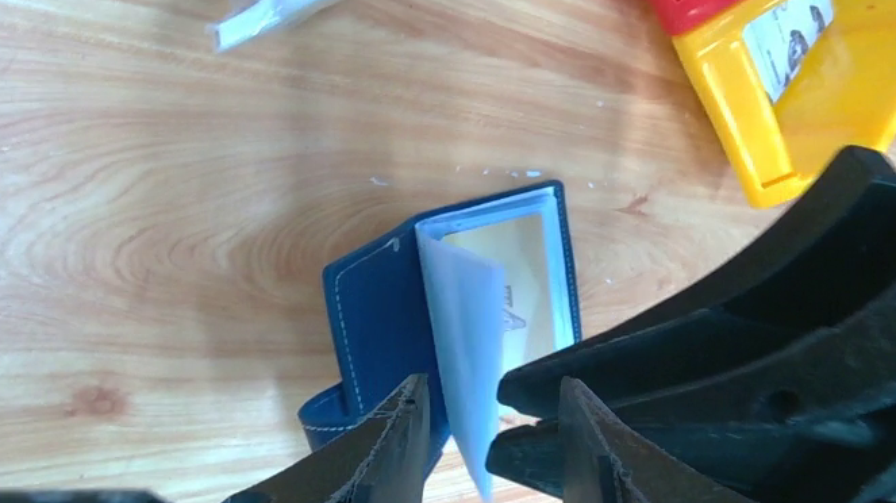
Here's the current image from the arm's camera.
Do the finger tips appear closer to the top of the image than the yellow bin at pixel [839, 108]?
no
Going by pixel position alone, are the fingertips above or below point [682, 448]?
above
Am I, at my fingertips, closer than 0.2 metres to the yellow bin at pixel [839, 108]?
no
